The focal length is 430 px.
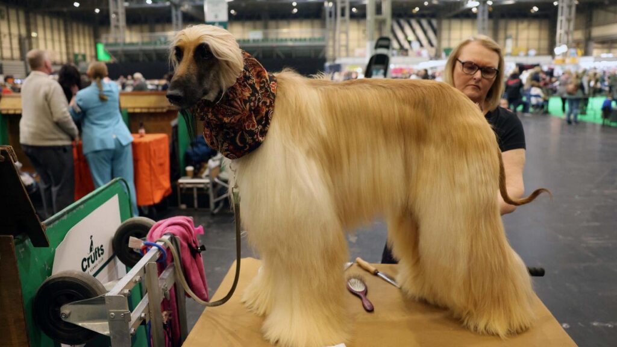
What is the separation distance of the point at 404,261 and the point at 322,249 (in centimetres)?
61

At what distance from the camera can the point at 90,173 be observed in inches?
171

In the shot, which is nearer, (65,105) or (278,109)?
(278,109)

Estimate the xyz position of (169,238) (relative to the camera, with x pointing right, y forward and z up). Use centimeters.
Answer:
(-50, 152, -23)

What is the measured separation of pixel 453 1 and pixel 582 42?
6.66 metres

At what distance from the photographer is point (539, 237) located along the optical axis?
3932 millimetres

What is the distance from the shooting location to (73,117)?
3969mm

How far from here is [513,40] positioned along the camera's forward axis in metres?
25.5

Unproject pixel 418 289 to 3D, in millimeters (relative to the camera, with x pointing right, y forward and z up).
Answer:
(452, 1755, -477)

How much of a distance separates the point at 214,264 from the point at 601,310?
275 centimetres

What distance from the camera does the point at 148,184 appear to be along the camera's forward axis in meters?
4.48

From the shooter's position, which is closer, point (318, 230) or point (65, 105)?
point (318, 230)

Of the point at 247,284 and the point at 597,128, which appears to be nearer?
the point at 247,284

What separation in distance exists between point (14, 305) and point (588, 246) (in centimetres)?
407

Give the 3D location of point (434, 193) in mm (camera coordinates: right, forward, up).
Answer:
(413, 1403, -66)

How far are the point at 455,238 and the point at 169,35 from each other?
3.79ft

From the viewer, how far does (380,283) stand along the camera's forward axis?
1.94 meters

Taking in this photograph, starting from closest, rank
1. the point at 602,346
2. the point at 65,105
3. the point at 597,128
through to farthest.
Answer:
the point at 602,346
the point at 65,105
the point at 597,128

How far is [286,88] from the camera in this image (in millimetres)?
1392

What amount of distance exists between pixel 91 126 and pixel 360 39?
22.0 meters

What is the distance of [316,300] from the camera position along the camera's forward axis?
137cm

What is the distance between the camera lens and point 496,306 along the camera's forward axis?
149 centimetres

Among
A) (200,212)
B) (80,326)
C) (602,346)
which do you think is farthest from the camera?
(200,212)
